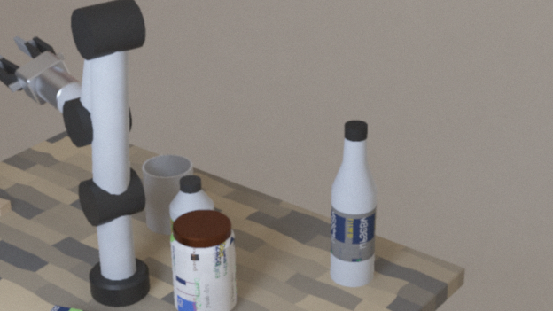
The distance separating the jar located at x=203, y=264 and the spot at x=103, y=73 is roughly 0.28 metres.
Seen from the camera, the spot at x=198, y=177 lies at a depth of 1.44 metres.
The distance between the lens and the spot at x=117, y=281 is 1.38 metres.
By my estimate, the jar located at x=203, y=264 is 1.32 metres from the camera.
Looking through the camera, the spot at x=120, y=256 is about 1.37 metres away.
The spot at x=75, y=205 lies at roughly 1.63 metres from the camera.
The range from the camera to the spot at x=190, y=234 is 1.32 metres.
The image puts the spot at x=137, y=272 at a depth of 1.40 metres.
